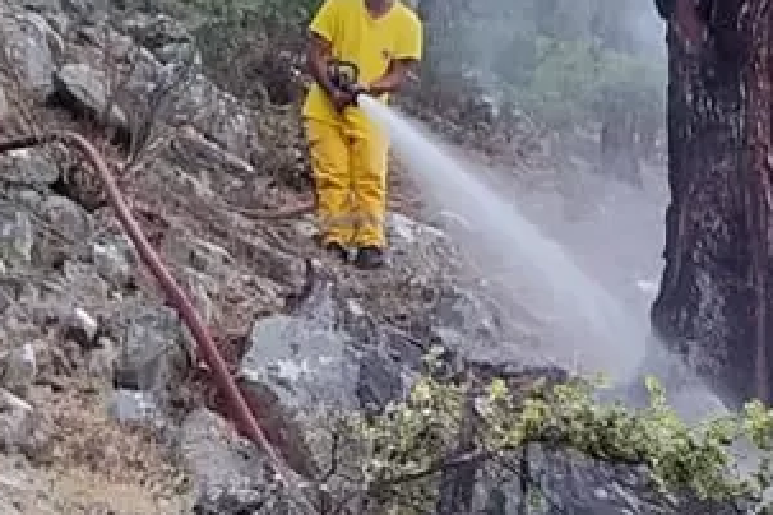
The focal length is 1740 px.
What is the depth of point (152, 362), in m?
4.848
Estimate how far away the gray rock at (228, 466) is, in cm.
432.8
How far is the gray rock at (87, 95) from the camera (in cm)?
672.5
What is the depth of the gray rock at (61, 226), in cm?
541.4
